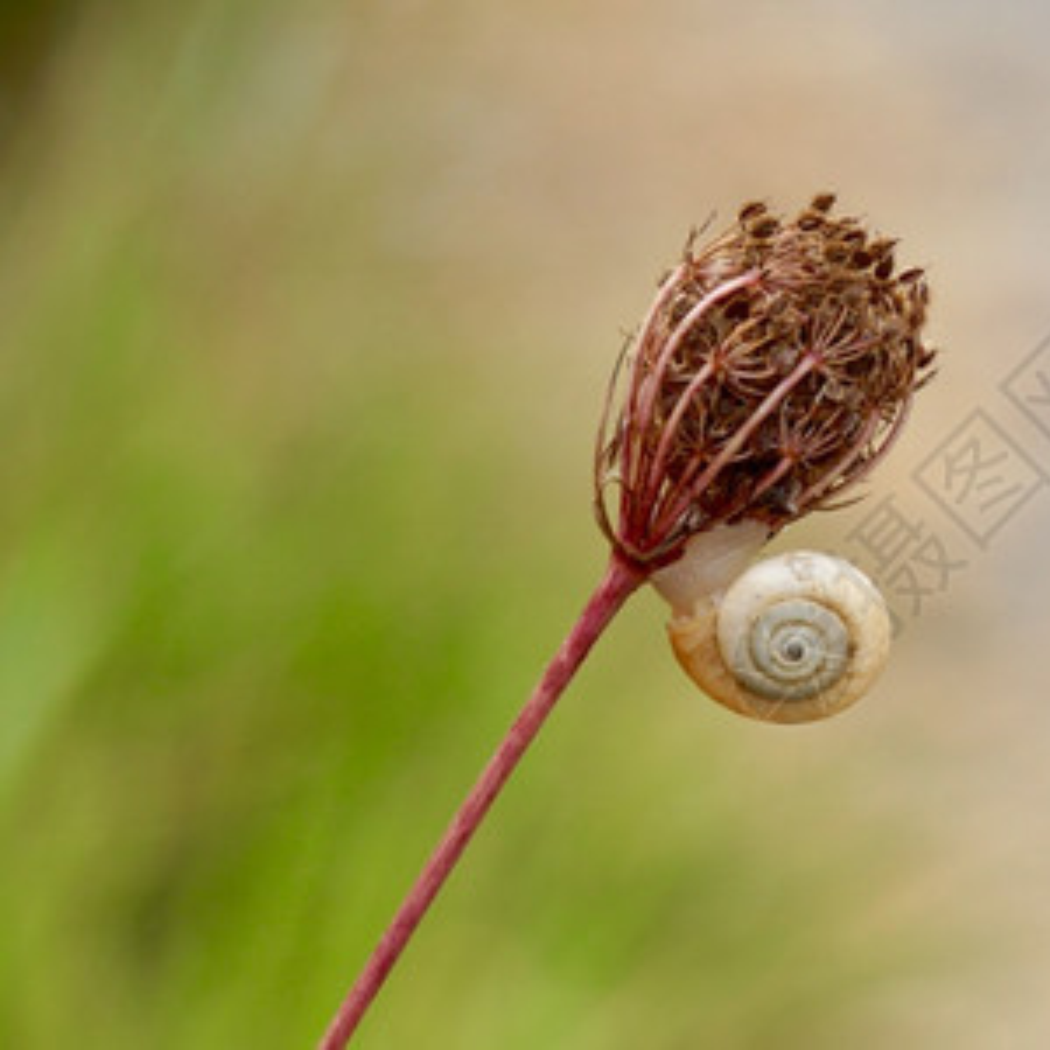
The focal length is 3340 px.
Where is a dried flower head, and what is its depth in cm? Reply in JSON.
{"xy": [757, 379], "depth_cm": 23.2}
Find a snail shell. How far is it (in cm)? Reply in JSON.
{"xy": [785, 638], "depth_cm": 23.5}
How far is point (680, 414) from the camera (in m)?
0.229
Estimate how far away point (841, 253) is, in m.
0.237
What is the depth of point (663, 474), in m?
0.230
